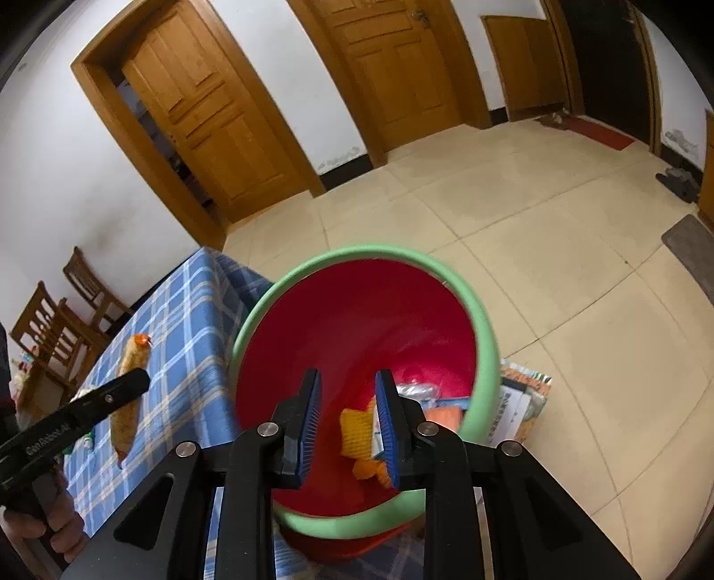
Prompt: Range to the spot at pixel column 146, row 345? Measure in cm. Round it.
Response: 16 cm.

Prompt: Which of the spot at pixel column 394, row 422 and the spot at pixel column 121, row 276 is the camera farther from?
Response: The spot at pixel column 121, row 276.

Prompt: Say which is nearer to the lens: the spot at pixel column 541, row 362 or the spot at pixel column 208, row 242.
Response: The spot at pixel column 541, row 362.

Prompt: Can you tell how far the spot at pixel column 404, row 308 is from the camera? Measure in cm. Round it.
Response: 30 cm.

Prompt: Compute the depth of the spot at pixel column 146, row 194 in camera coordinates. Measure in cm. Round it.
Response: 138 cm.

